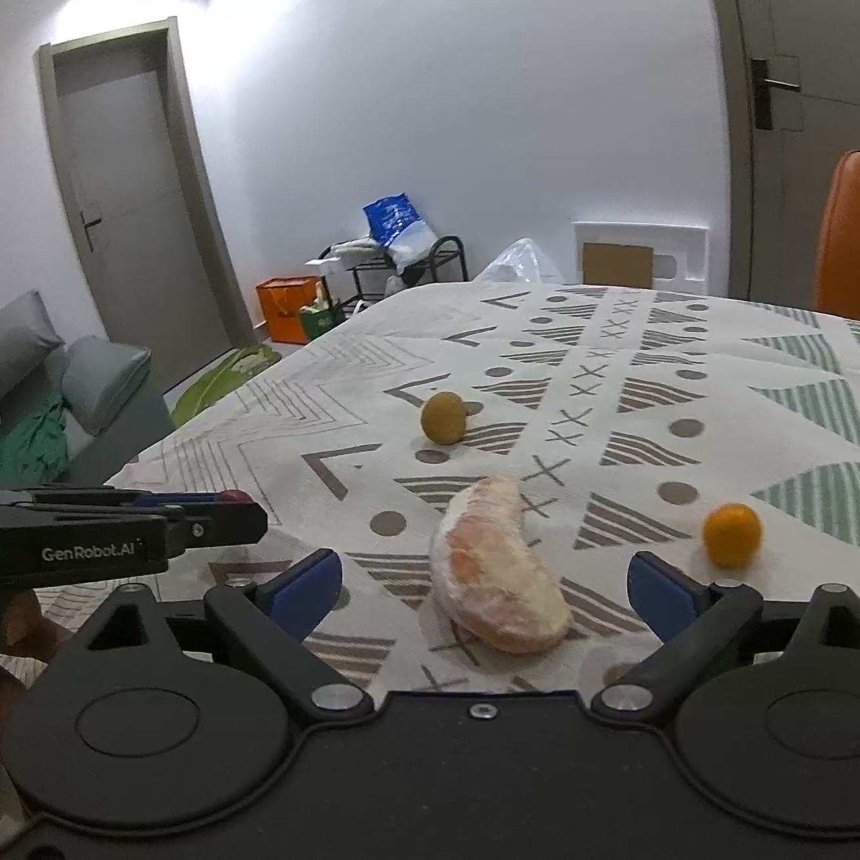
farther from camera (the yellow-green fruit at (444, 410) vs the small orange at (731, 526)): the yellow-green fruit
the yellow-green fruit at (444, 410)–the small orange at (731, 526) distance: 0.15 meters
